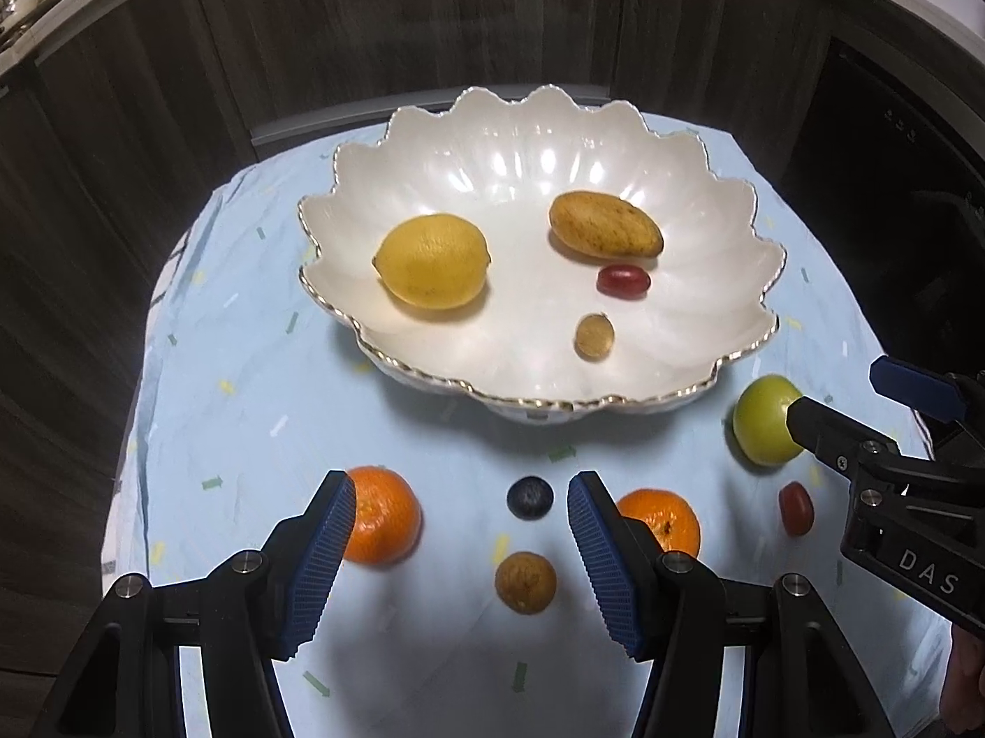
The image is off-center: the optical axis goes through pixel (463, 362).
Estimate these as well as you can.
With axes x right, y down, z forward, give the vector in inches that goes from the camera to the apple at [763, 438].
(5.9, 1.3, 6.9)
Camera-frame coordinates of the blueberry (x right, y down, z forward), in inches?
(1.2, 2.3, 7.5)
